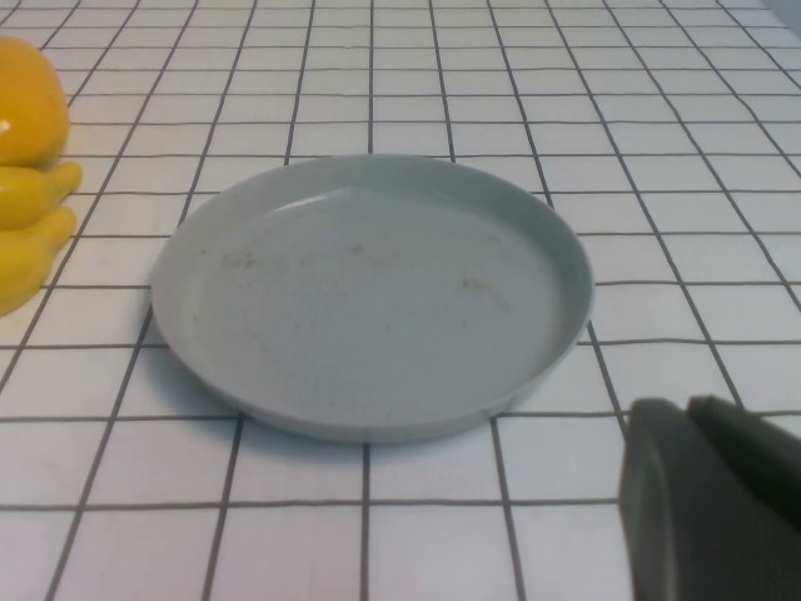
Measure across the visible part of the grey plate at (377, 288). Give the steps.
Actual size ~ 19.0 cm
Opposite edges: (153, 299), (592, 299)
Size in the image = 592 - 153 = 439 px
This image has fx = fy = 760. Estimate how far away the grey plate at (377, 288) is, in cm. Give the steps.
Distance = focal length * actual size / size in the image = 760 * 19.0 / 439 = 32.9 cm
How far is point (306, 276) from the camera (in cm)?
36.5
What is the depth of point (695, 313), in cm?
35.2
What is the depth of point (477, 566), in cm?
25.3
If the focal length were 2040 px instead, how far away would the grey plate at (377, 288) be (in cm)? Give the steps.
Distance = focal length * actual size / size in the image = 2040 * 19.0 / 439 = 88.3 cm
